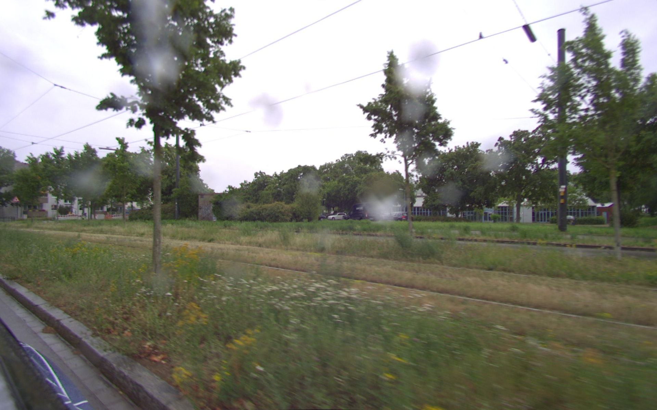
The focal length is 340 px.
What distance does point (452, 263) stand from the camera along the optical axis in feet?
31.1

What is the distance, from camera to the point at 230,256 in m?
11.1

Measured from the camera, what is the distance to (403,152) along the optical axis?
1260 cm

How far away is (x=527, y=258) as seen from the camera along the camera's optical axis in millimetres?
8950

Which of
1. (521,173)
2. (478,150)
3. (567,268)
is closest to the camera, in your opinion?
(567,268)

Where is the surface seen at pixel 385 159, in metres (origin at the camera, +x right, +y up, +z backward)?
(2.39, 1.68, -13.17)

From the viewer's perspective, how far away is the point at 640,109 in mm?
8695

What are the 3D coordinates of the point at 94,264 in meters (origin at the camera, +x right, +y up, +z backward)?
(-4.68, -1.22, -6.98)

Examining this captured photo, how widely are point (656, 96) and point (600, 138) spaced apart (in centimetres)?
169

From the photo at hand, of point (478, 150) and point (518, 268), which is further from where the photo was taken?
point (478, 150)

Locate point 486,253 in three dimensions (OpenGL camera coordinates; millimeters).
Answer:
(4780, -1421, -9982)

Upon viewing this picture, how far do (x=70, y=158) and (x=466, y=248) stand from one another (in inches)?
1275

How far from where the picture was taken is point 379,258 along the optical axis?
10818 millimetres

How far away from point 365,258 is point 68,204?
89.1 m

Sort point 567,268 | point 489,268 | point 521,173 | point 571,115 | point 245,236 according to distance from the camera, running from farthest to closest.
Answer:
point 521,173
point 245,236
point 571,115
point 489,268
point 567,268

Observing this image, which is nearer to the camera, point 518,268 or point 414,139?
point 518,268

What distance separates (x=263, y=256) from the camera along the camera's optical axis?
1102 cm

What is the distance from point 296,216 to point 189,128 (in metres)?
29.0

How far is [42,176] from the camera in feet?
119

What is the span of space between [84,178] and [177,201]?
1199 centimetres

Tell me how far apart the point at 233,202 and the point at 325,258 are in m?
27.8

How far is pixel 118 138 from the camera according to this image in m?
27.2

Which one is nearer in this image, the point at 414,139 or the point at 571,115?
the point at 571,115
